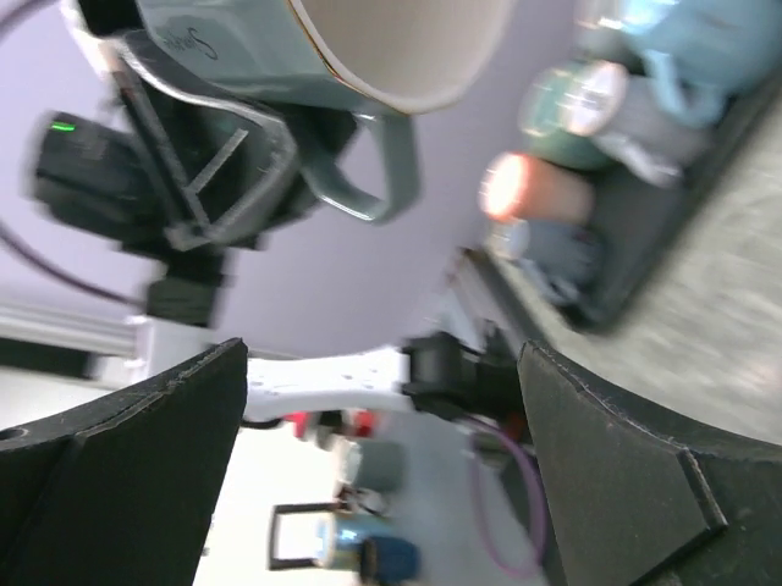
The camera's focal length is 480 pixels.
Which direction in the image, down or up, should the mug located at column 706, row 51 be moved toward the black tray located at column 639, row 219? down
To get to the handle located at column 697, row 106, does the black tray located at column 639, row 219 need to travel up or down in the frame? up
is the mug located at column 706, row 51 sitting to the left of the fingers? no
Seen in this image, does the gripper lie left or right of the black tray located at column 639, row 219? left
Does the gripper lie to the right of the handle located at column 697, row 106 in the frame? no
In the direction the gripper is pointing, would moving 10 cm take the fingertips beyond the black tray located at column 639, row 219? no
